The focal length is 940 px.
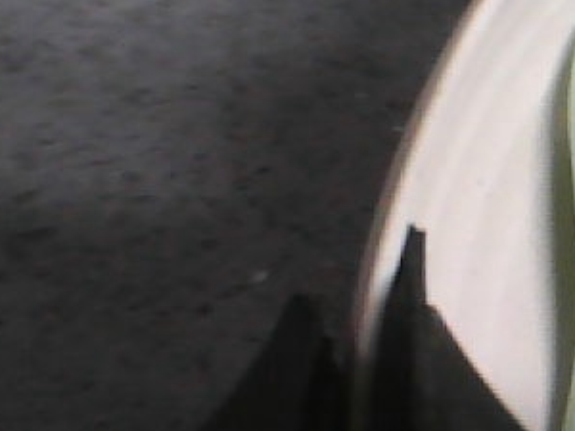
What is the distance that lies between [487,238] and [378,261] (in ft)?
0.123

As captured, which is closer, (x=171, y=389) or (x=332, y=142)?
(x=171, y=389)

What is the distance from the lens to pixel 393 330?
114 millimetres

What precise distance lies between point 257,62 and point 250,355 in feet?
0.213

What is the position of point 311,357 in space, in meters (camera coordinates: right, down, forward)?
(0.003, 0.016, 0.106)

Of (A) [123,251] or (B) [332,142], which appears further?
(B) [332,142]

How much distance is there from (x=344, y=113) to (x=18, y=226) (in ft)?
0.253

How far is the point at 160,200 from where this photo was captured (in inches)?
7.85

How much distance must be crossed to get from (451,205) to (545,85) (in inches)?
1.13

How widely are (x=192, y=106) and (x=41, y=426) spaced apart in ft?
0.232

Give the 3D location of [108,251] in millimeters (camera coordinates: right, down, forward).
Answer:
(-36, 7, 194)

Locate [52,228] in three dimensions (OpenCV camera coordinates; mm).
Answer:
(-46, 2, 190)

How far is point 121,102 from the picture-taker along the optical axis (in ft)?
0.650

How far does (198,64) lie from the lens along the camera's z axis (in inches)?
8.12

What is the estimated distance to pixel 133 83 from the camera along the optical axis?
0.200m

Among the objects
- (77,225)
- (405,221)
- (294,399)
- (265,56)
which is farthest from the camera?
(265,56)

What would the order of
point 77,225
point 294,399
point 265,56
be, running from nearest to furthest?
point 294,399, point 77,225, point 265,56

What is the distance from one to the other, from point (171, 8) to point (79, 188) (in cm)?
4.4

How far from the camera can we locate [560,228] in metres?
0.162

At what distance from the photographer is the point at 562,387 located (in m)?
0.165

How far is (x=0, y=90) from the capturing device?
188mm

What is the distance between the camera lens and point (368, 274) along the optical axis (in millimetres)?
123

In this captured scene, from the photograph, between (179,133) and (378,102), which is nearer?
(179,133)
